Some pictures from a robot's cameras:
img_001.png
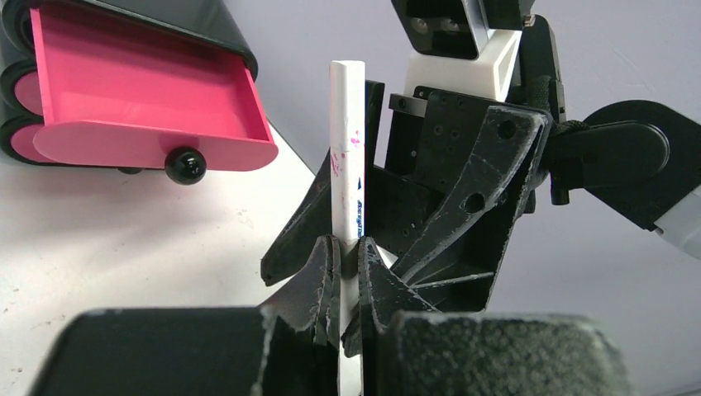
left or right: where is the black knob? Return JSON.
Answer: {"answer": "left"}
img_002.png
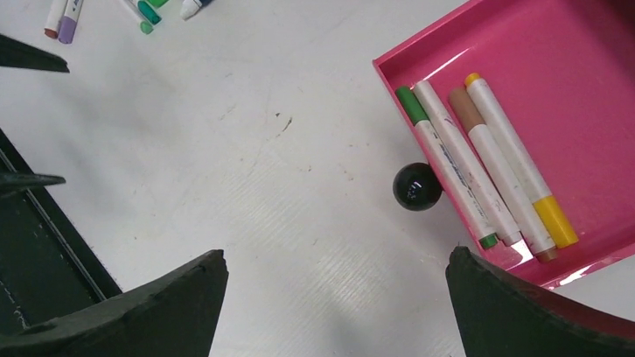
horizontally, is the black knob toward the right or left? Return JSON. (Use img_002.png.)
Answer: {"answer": "right"}
